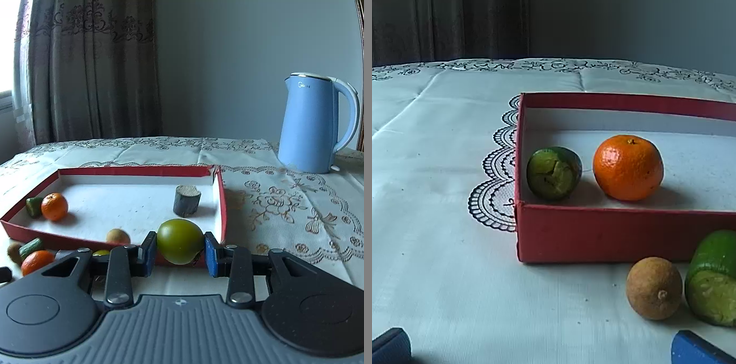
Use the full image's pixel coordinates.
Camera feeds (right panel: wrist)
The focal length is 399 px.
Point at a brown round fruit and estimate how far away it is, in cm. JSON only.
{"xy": [654, 288], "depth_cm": 15.5}
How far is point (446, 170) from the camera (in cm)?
27.6
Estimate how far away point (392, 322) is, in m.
0.16
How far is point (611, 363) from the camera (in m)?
0.15
